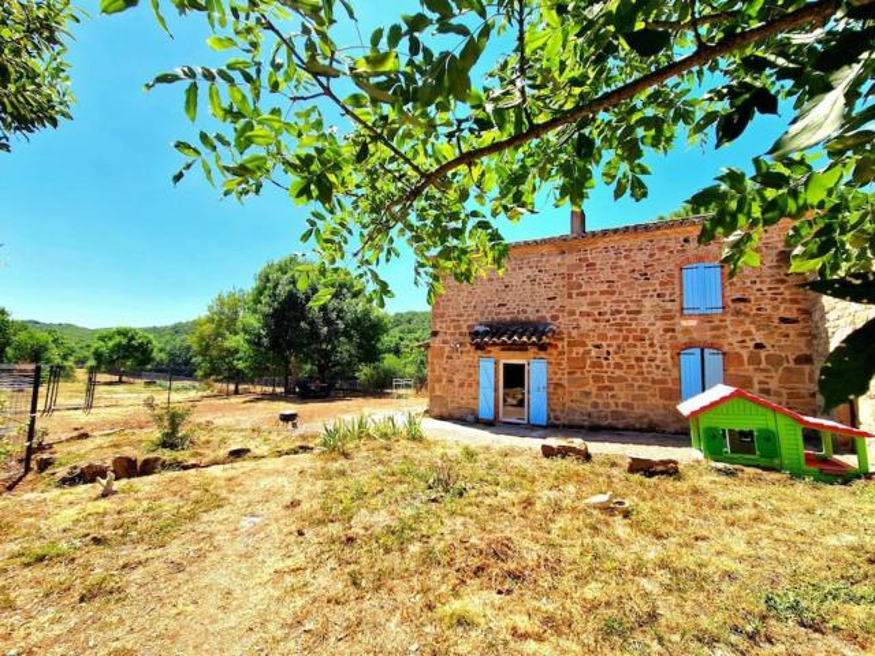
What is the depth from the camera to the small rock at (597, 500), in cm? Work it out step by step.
Edge pixels: (584, 502), (614, 499)
True size across the view ≈ 34.5 cm
Apparent size = sqrt((614 - 584)^2 + (502 - 499)^2) = 30 px
Focal length ≈ 360 px
Distance = focal length * true size / apparent size = 360 * 34.5 / 30 = 414.0 cm
